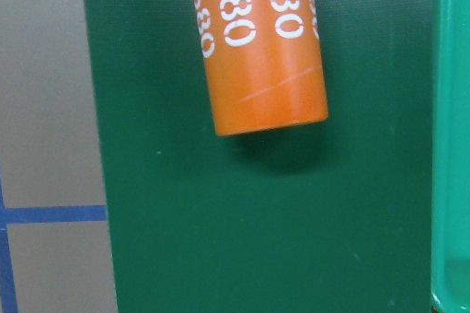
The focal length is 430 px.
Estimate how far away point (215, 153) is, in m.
0.192
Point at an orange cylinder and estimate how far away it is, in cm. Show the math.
Position in the image: (257, 18)
Edge pixels: (202, 50), (317, 34)
Size in pixels = sqrt((317 - 202)**2 + (50 - 34)**2) = 116 px
Real size ~ 4.4 cm
Depth = focal length * real size / size in pixels = 430 * 4.4 / 116 = 16.3 cm
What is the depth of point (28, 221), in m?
0.266
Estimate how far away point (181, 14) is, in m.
0.183
